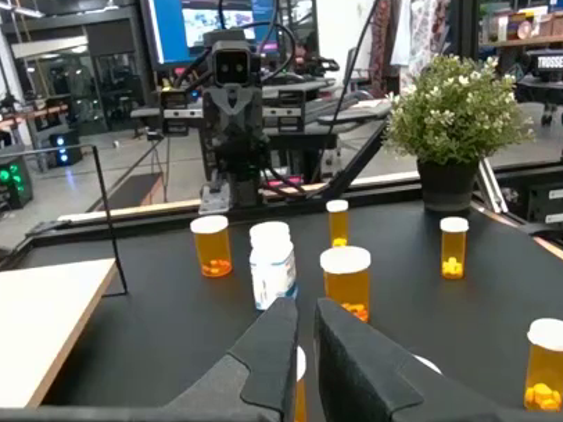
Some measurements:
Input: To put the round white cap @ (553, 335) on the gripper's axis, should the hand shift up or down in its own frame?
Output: down
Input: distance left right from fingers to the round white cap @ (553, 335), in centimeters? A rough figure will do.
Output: right 17
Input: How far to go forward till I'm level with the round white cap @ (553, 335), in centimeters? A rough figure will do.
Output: 15
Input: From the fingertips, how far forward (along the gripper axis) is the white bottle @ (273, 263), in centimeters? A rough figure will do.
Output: 31
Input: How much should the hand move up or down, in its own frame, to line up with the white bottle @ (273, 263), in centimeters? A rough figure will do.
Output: down 11
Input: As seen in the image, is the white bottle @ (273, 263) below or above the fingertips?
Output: above
